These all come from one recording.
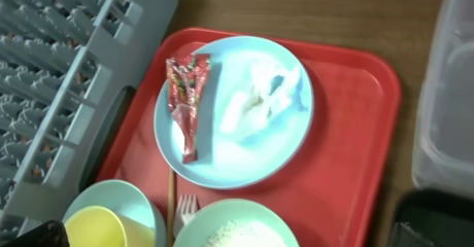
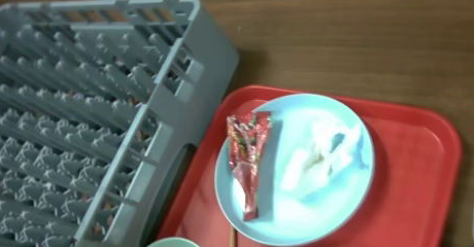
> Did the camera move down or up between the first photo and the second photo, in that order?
up
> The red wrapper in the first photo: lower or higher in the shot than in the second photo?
higher
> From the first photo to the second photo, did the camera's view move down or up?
up
